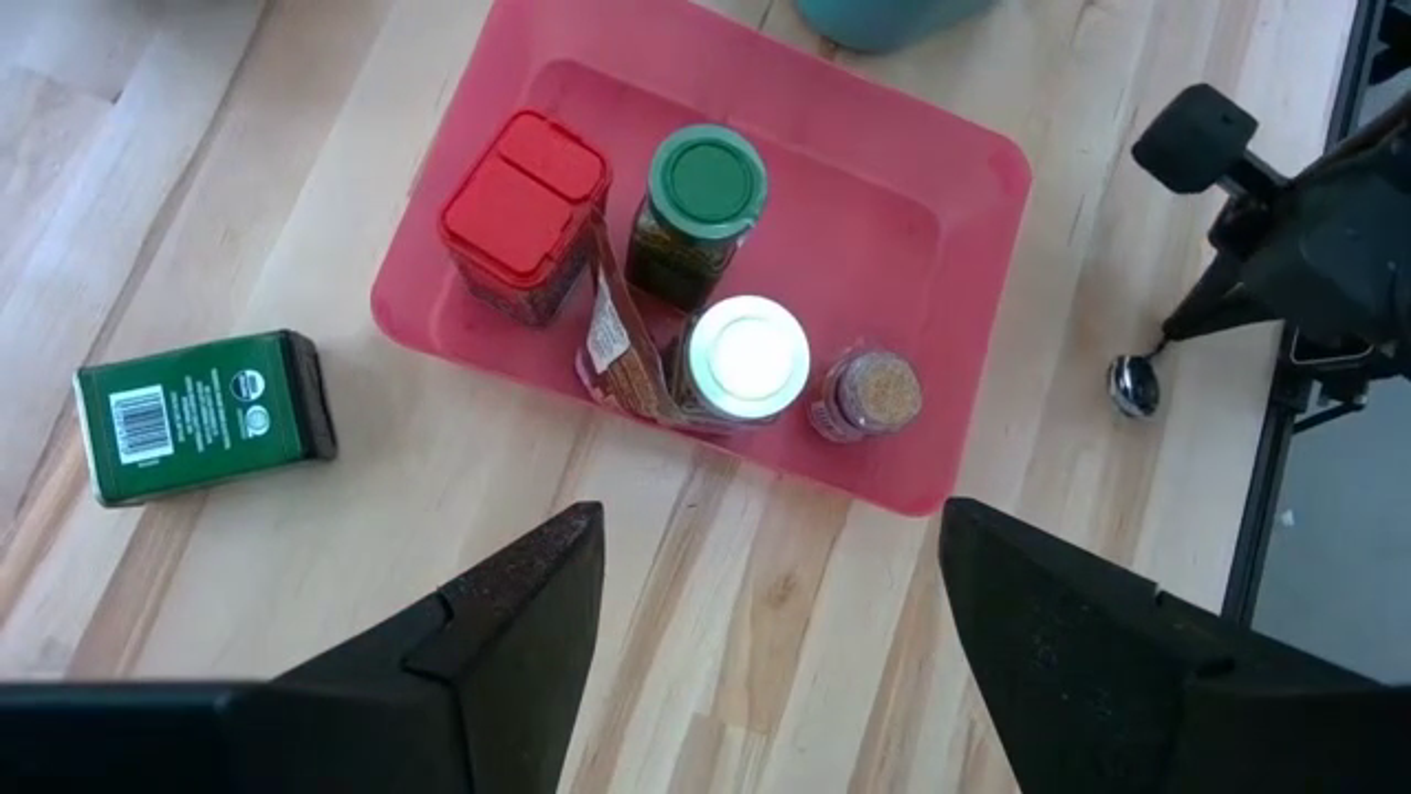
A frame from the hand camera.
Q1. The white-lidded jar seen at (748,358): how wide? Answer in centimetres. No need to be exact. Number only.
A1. 4

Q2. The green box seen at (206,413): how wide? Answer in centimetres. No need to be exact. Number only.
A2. 6

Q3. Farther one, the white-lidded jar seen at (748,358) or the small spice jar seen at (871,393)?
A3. small spice jar

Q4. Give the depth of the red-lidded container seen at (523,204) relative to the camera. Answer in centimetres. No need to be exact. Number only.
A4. 27

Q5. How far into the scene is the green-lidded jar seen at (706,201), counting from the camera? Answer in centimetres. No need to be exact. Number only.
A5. 26

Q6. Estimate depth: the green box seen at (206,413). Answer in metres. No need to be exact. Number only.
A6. 0.29

